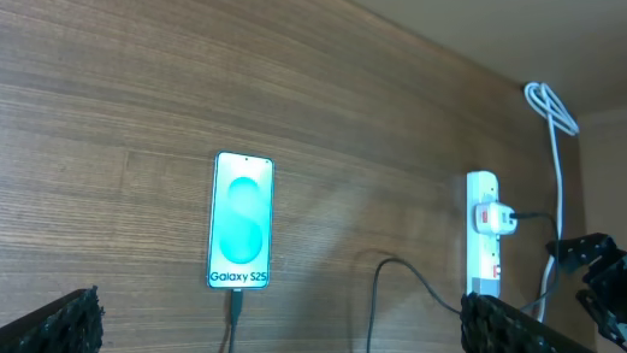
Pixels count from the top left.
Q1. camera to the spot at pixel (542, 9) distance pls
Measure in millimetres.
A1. It's about 589 millimetres away.

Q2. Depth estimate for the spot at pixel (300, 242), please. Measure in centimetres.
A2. Depth: 47.3 centimetres.

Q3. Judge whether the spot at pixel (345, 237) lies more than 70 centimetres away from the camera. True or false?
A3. false

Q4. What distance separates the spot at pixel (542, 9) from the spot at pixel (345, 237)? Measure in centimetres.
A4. About 44.7 centimetres apart.

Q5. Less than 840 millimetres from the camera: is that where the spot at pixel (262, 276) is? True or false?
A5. true

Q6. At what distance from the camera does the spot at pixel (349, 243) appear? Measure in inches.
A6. 20.3 inches.

